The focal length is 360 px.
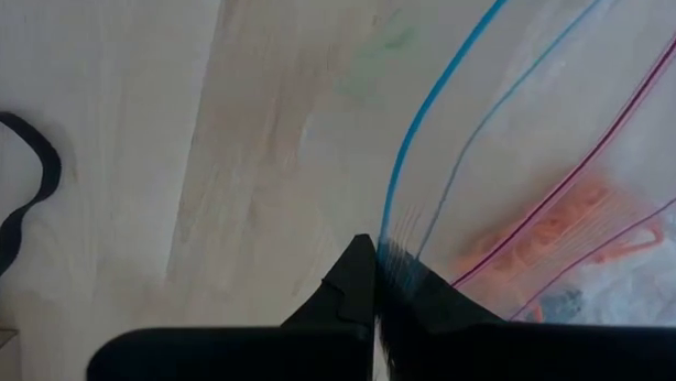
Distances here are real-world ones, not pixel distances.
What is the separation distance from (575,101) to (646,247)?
13.3 centimetres

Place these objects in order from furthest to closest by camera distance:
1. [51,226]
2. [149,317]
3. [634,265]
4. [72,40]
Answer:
[634,265], [149,317], [51,226], [72,40]

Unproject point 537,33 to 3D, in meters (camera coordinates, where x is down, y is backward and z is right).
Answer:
(-0.100, -0.225, 0.127)

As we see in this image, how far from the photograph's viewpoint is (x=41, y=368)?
24.3 centimetres

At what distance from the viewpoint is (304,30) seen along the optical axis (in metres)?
0.208

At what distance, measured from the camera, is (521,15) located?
0.221 m

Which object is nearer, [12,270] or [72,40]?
[72,40]

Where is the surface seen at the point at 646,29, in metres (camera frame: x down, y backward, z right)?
(-0.106, -0.234, 0.203)

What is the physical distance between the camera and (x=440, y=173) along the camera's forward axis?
0.799 ft

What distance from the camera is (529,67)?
23.1 cm

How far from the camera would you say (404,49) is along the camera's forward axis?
0.715ft

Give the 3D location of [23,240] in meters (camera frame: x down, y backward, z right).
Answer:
(0.031, -0.219, -0.196)

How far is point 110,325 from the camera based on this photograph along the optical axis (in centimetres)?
24.2

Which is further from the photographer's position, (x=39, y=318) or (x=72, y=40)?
(x=39, y=318)

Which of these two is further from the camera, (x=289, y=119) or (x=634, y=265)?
(x=634, y=265)

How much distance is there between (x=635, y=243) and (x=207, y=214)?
315 mm

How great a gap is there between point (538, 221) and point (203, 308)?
24.8 centimetres

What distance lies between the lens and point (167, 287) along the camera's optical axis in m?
0.240

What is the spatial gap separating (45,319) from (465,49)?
12.81 inches

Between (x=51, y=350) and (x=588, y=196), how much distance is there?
39.5cm

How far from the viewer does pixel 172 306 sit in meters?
0.244

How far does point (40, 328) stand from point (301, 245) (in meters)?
0.183

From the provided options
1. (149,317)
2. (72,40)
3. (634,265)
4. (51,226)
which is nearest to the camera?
(72,40)
